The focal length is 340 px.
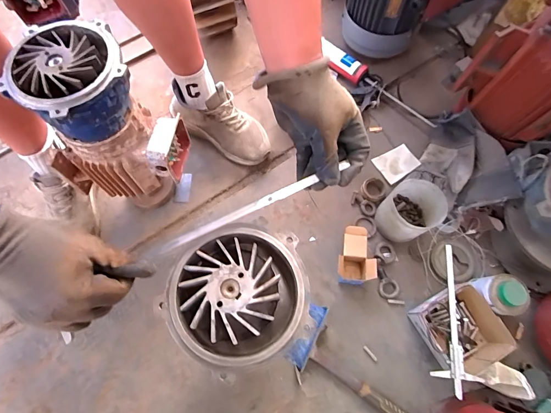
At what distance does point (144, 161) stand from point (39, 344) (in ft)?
1.626

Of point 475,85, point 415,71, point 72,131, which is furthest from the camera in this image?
point 415,71

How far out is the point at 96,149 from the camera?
571mm

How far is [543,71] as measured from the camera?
671 millimetres

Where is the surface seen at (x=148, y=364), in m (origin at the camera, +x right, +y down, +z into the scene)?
(-0.283, 0.351, 0.752)

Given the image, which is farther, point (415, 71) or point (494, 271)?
point (415, 71)

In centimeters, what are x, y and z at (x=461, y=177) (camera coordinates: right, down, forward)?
(43.1, -6.7, 80.9)

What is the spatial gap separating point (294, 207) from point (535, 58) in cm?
57.5

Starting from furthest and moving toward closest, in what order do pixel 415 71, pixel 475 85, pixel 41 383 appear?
pixel 415 71
pixel 475 85
pixel 41 383

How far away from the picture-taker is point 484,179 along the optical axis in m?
0.800

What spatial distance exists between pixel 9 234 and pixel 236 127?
2.039ft

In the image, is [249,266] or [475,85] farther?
[475,85]

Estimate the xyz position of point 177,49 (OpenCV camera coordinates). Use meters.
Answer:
(-0.206, -0.329, 0.713)

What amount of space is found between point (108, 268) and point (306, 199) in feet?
1.963

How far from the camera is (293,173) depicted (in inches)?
35.11

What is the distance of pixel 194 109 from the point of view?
0.839 meters

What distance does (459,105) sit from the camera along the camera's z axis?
2.937 ft

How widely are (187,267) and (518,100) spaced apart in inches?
29.96

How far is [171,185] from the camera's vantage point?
2.835 ft

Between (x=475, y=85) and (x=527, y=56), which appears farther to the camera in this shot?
(x=475, y=85)

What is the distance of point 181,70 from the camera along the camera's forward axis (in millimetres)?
757

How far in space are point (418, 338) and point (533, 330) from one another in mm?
248

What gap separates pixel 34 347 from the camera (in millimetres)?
762
